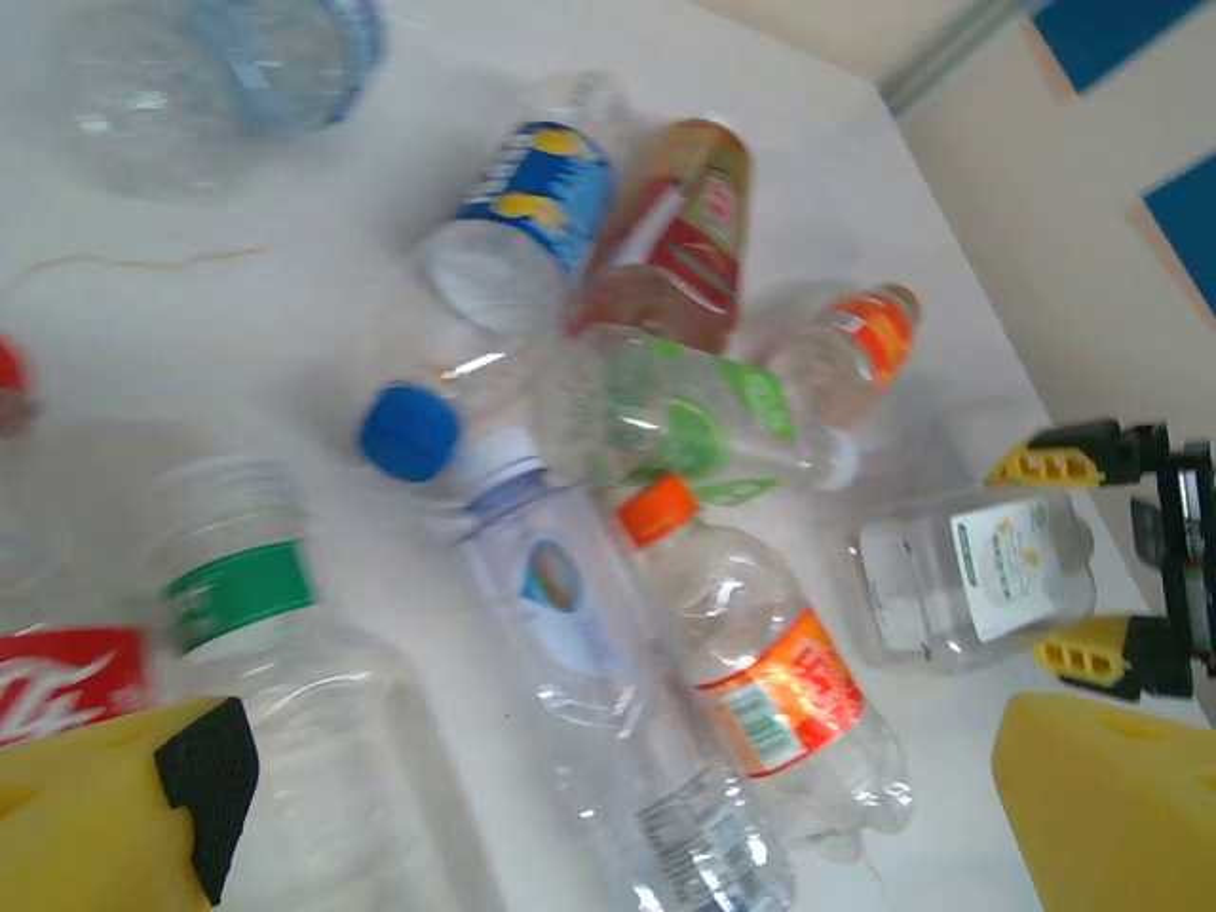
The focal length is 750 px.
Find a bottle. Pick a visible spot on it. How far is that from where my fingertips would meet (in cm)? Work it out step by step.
Where the fingertips would meet: at (621, 733), depth ≈ 9.4 cm
Bottle: at (821, 755), depth ≈ 27.1 cm
Ahead = object depth - fingertip depth = 27.1 - 9.4 = 17.7 cm
Right of the fingertips ≈ 7.6 cm
Down from the fingertips ≈ 7.5 cm
Total distance = √(ahead² + right² + down²) = √(17.7² + 7.6² + 7.5²) = 20.7 cm
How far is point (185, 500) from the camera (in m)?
0.19
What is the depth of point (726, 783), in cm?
23.7
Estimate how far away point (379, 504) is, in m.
0.26
